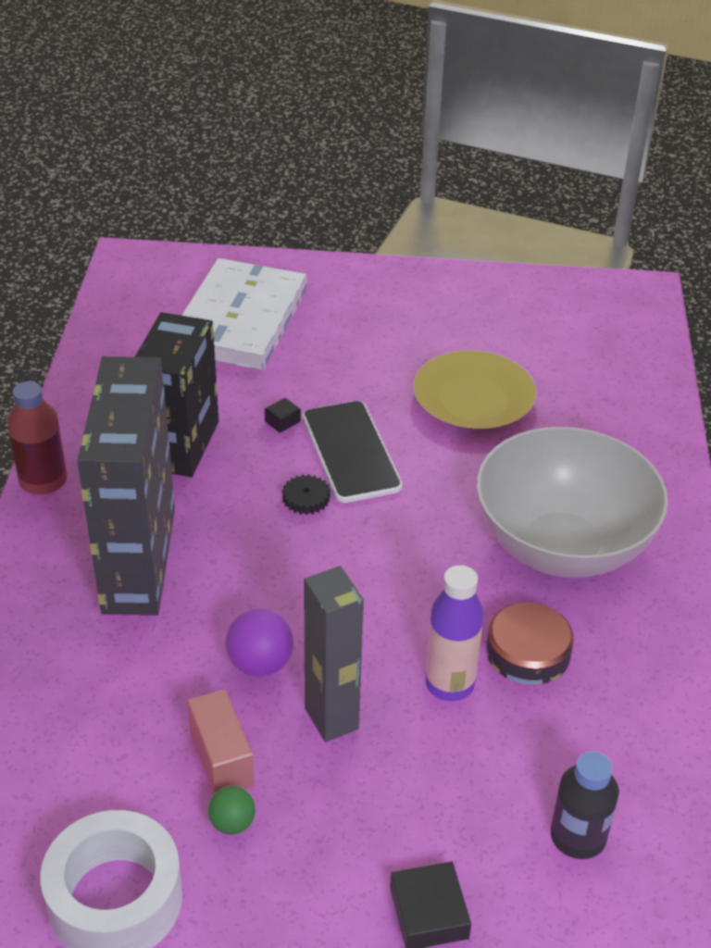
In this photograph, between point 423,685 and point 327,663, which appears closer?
point 327,663

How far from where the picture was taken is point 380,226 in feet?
11.333

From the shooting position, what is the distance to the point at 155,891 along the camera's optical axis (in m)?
1.146

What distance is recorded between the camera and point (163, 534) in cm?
144.8

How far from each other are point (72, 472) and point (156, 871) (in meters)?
0.561

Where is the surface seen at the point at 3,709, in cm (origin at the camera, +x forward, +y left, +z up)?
(133.8, 33.8, -22.6)

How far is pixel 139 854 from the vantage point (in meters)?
1.207

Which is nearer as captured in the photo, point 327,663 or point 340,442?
point 327,663

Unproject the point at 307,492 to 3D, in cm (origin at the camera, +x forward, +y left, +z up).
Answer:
(155.9, 5.3, -2.0)

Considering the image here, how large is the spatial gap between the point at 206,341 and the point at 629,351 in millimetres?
561

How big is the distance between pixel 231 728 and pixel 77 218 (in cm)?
242.4

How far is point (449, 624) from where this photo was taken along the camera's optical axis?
128.4 cm

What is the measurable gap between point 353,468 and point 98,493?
14.38 inches

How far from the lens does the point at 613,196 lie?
3578 millimetres

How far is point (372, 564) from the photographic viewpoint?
4.884 feet

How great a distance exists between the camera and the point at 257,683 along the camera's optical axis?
1.367m

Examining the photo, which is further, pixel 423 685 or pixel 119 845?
pixel 423 685
